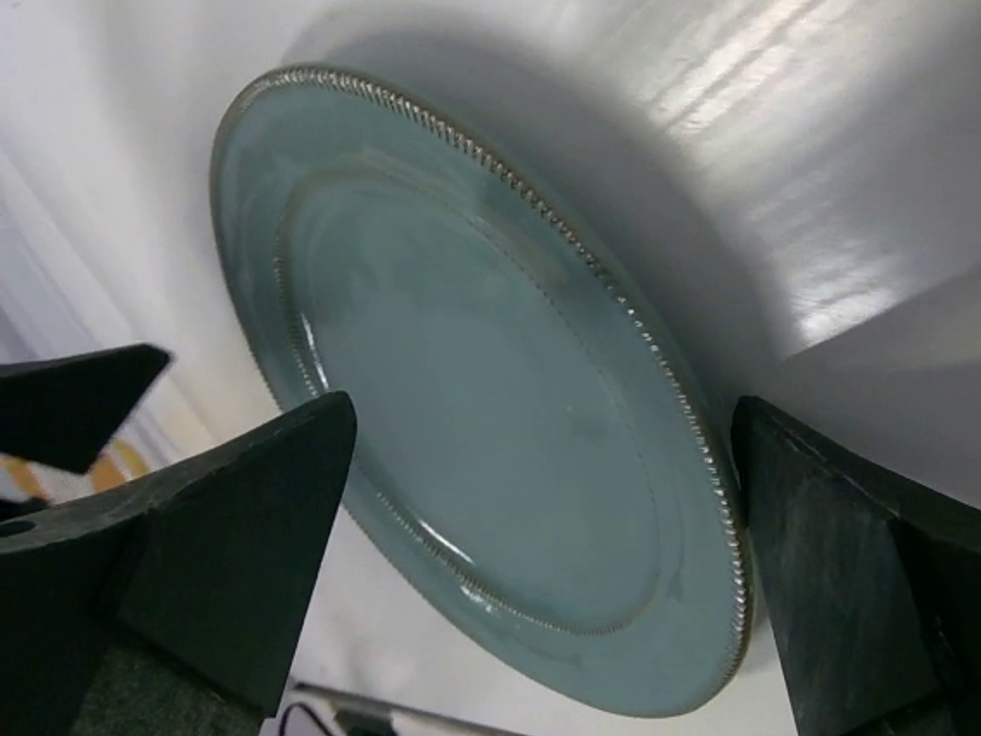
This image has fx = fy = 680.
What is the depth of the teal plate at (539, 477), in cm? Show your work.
Real size ≈ 20.1 cm
Edge pixels: (274, 73), (691, 708)
Size in the image = √((691 − 274)² + (708 − 73)²) = 760 px
Depth = focal length × real size ÷ size in the image = 680 × 20.1 ÷ 760 = 18.0 cm
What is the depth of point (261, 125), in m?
0.186
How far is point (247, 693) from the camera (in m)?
0.100
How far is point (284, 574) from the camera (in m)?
0.112
